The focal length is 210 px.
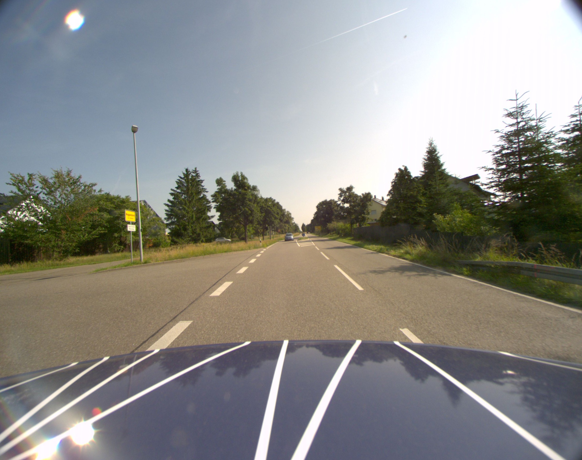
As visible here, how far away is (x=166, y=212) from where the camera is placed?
41136mm

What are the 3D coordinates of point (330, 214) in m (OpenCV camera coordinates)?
(10.28, -4.00, 56.73)

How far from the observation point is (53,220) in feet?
56.1

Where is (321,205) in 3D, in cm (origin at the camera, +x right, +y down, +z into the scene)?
(827, -655, 5861)

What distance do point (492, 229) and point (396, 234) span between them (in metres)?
8.64

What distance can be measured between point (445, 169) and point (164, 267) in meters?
24.2

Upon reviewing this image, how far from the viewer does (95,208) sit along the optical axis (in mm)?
19899

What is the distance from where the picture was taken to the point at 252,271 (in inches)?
366

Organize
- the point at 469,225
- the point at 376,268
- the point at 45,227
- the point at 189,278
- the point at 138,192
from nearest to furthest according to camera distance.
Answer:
the point at 189,278 → the point at 376,268 → the point at 469,225 → the point at 138,192 → the point at 45,227

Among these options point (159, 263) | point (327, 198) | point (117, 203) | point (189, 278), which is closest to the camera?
point (189, 278)

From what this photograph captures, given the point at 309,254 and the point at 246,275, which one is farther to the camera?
the point at 309,254

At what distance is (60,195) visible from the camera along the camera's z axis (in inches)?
662

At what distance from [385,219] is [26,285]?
23.4 metres

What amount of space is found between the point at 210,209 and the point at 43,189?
86.7ft

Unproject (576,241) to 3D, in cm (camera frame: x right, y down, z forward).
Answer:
(998, 40, 774)

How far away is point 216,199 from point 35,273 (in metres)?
17.8

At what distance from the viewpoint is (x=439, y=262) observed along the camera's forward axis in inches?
315

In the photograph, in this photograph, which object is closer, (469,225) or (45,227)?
(469,225)

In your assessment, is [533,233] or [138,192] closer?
[533,233]

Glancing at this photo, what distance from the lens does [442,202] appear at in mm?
14865

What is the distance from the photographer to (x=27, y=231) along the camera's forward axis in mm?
16497

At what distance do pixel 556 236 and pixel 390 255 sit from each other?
586 centimetres

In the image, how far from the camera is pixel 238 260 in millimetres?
13057
